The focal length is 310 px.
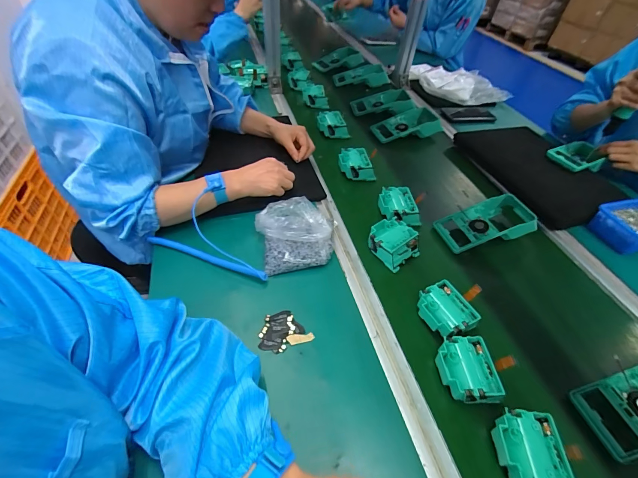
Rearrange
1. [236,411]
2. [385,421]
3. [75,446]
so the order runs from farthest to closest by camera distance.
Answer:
[385,421] → [236,411] → [75,446]

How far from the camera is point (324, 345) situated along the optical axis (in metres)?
0.433

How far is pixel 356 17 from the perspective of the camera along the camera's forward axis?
1.846 meters

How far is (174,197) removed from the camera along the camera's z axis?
50.6cm

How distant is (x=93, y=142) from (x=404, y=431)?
55.1 centimetres

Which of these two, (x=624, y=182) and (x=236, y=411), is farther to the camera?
(x=624, y=182)

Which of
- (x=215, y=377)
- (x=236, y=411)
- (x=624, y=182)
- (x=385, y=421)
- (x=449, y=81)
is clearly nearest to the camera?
(x=236, y=411)

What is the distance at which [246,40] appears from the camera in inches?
41.90

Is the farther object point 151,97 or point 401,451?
point 151,97

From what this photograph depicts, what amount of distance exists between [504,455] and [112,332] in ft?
1.394

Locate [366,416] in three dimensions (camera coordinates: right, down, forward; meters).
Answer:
(0.057, 0.214, 0.376)

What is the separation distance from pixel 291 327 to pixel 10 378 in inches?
11.47

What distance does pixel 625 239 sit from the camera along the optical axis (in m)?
0.599

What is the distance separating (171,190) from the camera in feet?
1.674

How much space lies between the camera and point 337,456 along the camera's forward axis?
345 mm

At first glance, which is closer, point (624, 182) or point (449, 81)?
point (624, 182)

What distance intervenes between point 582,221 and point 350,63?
0.952 meters

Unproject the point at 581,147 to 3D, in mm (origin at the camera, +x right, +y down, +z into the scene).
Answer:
(714, -249, 846)

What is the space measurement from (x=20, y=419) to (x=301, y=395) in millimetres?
268

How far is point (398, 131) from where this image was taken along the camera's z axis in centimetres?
84.9

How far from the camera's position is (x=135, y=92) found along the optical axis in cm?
44.6

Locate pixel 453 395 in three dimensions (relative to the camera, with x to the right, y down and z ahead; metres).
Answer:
(0.170, 0.197, 0.391)

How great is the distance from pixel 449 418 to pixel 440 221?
35.7cm
